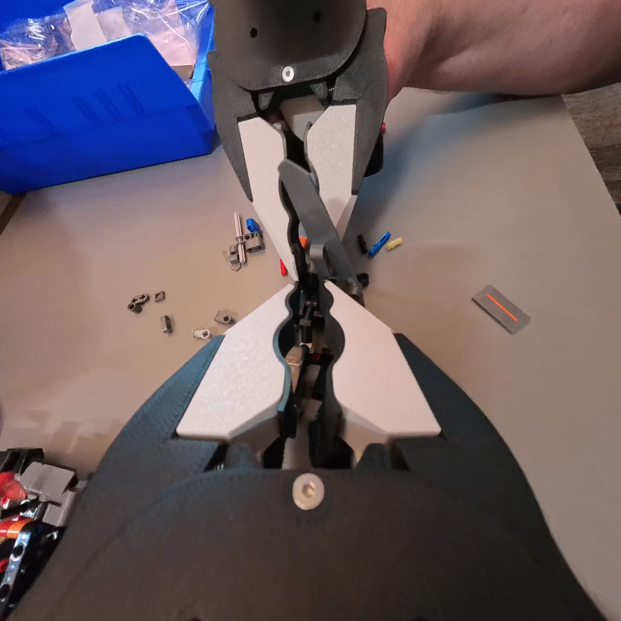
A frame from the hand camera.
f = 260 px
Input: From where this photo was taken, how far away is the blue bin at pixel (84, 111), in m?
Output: About 0.236 meters
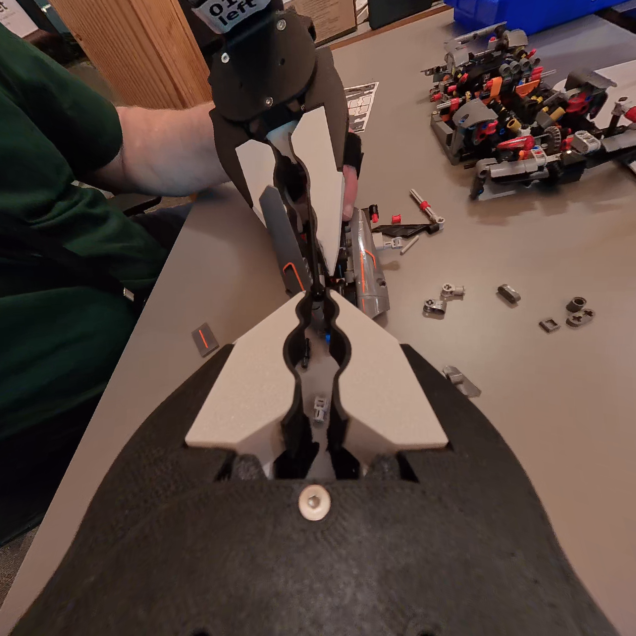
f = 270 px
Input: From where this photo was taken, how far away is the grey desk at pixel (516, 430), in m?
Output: About 0.149 meters
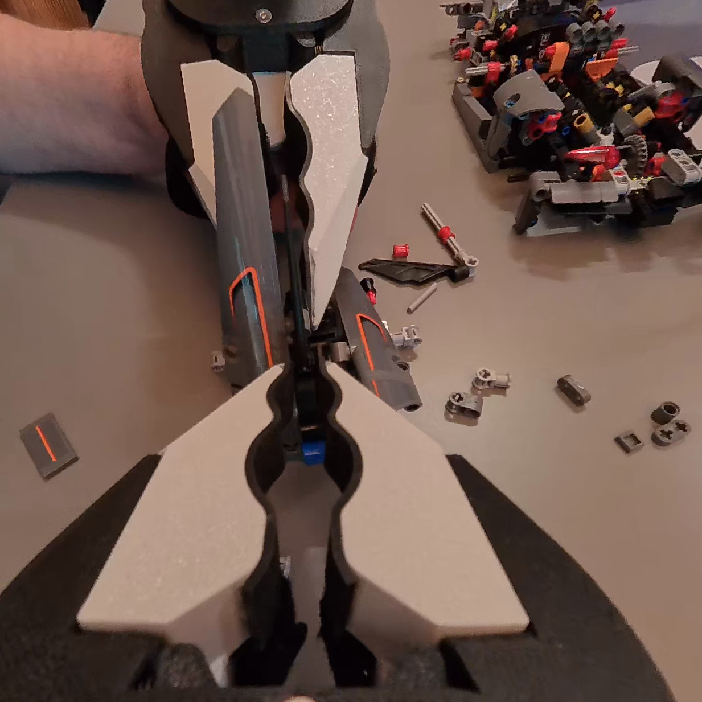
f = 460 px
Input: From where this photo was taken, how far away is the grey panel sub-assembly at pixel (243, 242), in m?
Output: About 0.148 meters
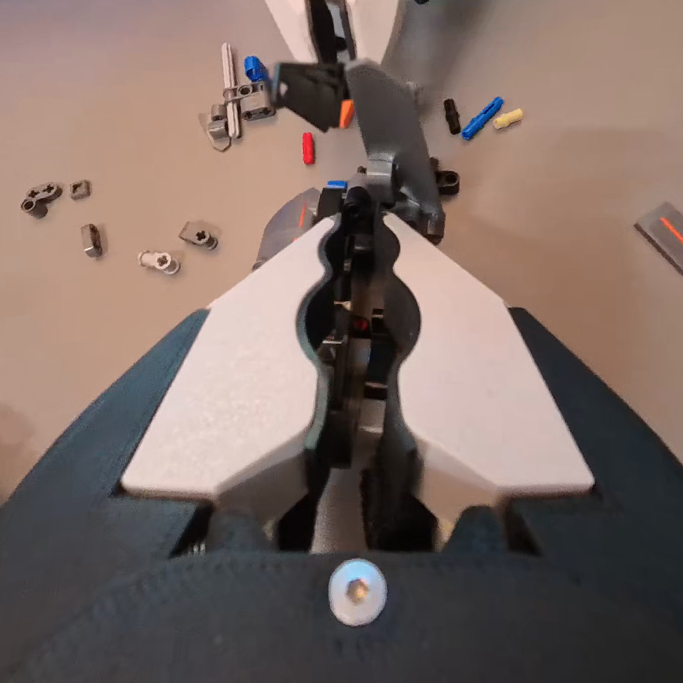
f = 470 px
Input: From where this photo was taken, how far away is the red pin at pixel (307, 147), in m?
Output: About 0.200 meters
